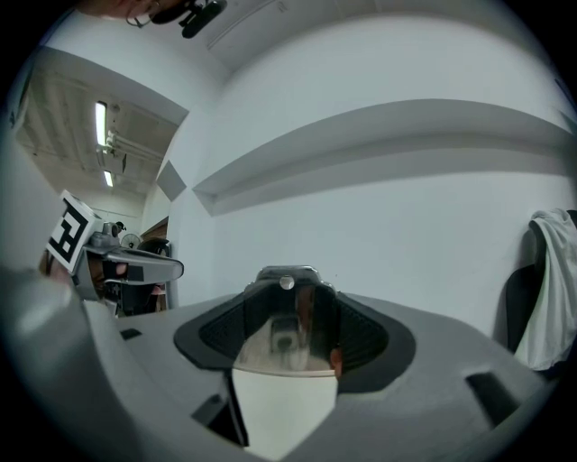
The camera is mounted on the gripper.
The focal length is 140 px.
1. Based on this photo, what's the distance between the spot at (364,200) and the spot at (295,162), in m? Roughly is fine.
In the real scene, the spot at (364,200) and the spot at (295,162) are separated by 0.33 m, point to point.
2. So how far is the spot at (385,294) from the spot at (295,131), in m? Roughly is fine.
The vector from the spot at (385,294) to the spot at (295,131) has a length of 0.57 m.
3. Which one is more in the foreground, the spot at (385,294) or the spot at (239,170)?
Comparing the spot at (385,294) with the spot at (239,170), the nearer to the camera is the spot at (385,294).
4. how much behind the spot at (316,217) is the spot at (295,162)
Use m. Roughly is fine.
Taking the spot at (316,217) as the reference, the spot at (295,162) is farther away by 0.08 m.
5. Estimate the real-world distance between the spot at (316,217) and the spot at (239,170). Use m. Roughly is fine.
The actual distance between the spot at (316,217) and the spot at (239,170) is close to 0.42 m.
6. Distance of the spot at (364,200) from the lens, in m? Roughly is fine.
From the lens, the spot at (364,200) is about 0.40 m away.
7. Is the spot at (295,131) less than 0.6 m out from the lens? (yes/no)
Yes
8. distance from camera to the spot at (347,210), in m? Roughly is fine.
Measured from the camera, the spot at (347,210) is 0.42 m away.
